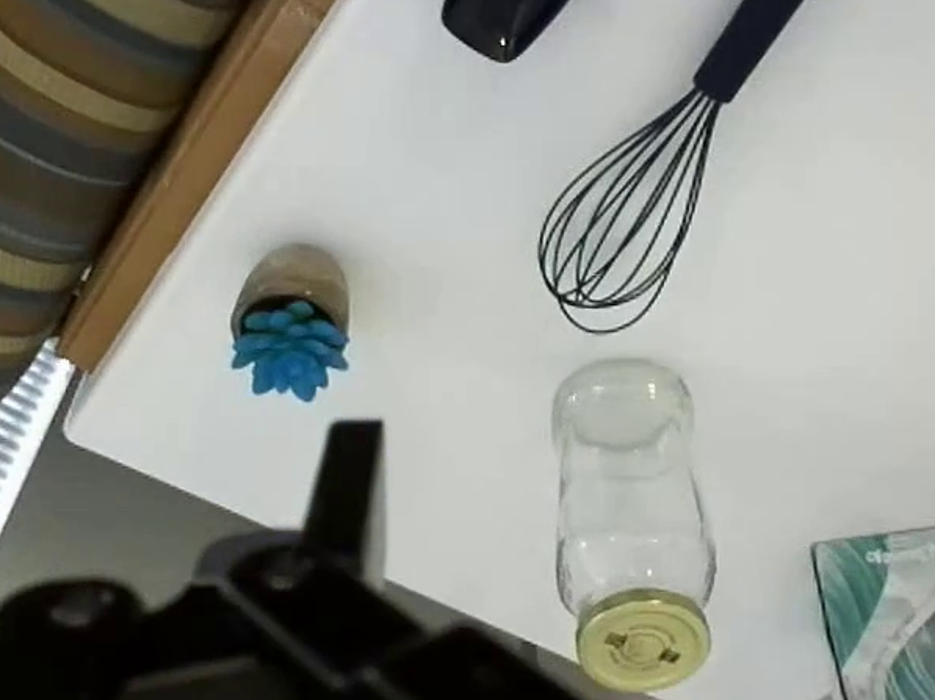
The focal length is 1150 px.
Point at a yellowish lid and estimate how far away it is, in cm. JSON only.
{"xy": [641, 631], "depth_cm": 56.1}
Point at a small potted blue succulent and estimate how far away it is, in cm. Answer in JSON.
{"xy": [293, 315], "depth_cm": 58.2}
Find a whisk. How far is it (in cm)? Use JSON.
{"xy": [620, 216], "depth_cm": 62.1}
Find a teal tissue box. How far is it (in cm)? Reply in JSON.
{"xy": [926, 624], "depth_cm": 72.1}
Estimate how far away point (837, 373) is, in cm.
69.1
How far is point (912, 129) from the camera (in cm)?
58.1
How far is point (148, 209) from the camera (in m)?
0.667
